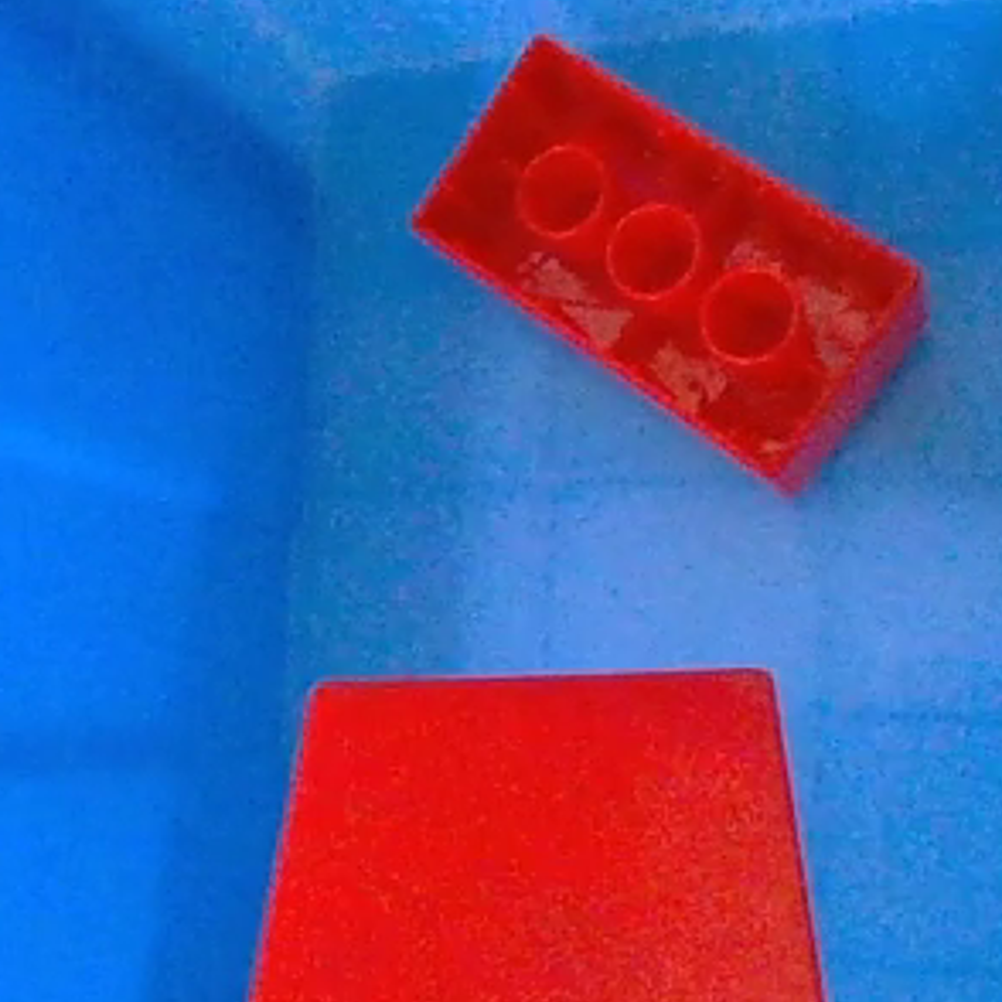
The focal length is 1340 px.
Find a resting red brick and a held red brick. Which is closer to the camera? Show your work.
Resting red brick: pixel (669, 260), depth ~ 17.8 cm
Held red brick: pixel (533, 976), depth ~ 7.4 cm
Comparison: 7.4 < 17.8
Closer to the camera: held red brick
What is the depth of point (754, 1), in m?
0.188
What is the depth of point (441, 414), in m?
0.210
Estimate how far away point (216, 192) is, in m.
0.195
